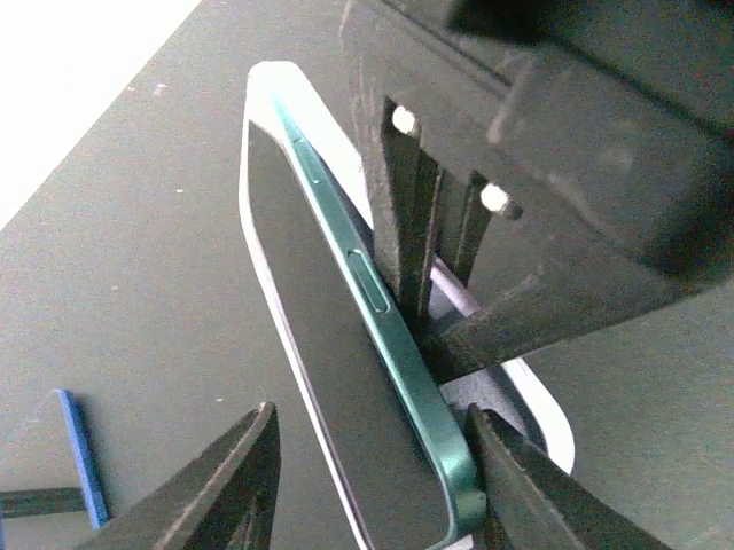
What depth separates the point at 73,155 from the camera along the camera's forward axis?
46.6 centimetres

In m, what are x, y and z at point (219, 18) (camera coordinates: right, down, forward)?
(-0.142, -0.248, 0.426)

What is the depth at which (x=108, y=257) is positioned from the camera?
0.35 meters

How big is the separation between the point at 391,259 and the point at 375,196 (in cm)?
1.4

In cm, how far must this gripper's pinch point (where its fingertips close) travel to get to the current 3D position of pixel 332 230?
4.7

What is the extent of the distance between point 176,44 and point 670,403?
50.8 centimetres

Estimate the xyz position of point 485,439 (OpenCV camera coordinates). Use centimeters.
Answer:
(2.1, 3.0, 8.2)

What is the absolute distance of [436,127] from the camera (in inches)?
2.46

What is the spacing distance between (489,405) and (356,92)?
68 millimetres

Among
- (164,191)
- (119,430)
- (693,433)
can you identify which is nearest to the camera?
(693,433)

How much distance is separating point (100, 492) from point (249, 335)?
12.4cm

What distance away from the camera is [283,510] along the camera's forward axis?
0.637 feet

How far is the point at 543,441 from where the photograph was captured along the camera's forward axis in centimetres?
8.7

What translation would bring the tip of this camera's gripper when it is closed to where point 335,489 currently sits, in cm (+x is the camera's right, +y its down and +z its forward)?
(-1.4, 5.5, 9.1)

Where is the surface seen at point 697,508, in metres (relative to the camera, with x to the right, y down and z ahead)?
(0.097, 0.068, 0.131)

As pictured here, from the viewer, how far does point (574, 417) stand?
156 millimetres

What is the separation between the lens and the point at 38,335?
355 millimetres

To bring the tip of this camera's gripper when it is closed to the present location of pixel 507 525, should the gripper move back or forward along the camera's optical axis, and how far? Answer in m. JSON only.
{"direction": "back", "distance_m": 0.021}

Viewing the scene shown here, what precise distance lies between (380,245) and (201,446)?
186 millimetres

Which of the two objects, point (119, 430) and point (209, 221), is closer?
point (119, 430)

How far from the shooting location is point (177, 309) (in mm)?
283

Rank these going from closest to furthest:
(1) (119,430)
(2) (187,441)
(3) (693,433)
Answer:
(3) (693,433) < (2) (187,441) < (1) (119,430)

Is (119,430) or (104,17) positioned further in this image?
(104,17)

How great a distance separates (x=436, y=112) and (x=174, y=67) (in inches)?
18.00

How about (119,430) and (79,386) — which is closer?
(119,430)

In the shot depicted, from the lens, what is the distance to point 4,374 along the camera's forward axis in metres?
0.36

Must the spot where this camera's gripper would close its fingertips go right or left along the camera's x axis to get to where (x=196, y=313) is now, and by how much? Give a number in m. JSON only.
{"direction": "left", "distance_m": 0.105}
